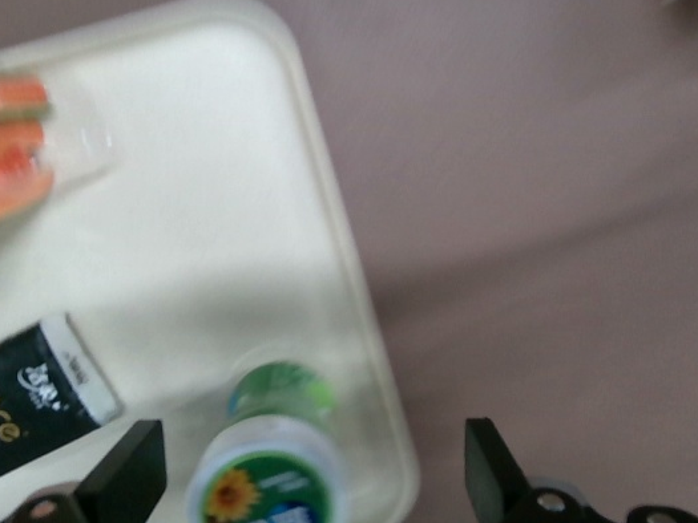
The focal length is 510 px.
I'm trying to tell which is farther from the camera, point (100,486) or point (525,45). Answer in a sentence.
As for point (100,486) and point (525,45), the farther away is point (525,45).
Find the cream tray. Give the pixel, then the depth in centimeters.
(228,194), 24 cm
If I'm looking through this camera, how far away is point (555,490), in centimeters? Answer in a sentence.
Point (555,490) lies at roughly 10 cm from the camera.
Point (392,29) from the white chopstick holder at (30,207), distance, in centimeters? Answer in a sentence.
I can't see the white chopstick holder here.
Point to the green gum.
(270,489)
